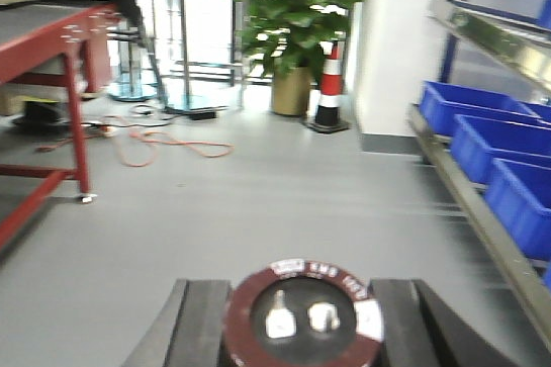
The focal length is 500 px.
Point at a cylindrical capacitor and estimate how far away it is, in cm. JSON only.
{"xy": [302, 333], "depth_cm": 9.8}
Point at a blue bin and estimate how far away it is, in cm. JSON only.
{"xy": [516, 186], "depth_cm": 151.4}
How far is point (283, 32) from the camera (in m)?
2.885
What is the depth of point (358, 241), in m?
2.017
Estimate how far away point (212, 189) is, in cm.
227.4
